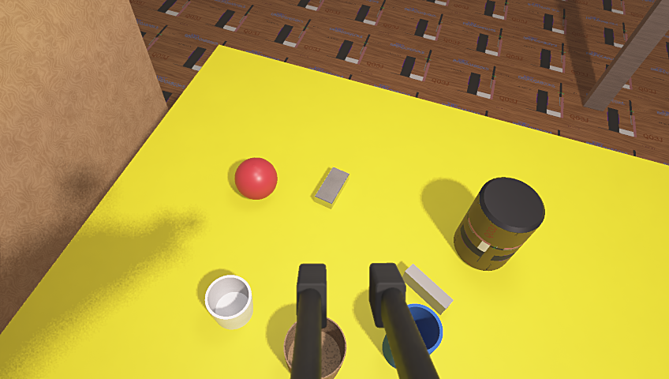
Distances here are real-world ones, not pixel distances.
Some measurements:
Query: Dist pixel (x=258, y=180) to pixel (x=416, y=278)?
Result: Approximately 23.1 centimeters.
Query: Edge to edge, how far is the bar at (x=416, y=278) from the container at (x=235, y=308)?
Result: Approximately 18.2 centimeters.
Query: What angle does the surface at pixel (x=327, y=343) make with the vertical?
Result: Approximately 90 deg.
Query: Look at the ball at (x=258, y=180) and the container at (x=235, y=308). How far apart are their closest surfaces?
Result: Approximately 11.7 centimeters.
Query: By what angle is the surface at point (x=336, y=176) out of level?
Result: Approximately 0 deg.
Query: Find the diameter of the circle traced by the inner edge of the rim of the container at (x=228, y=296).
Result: Approximately 4.4 centimeters.
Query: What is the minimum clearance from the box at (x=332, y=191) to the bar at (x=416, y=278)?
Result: Approximately 13.2 centimeters.
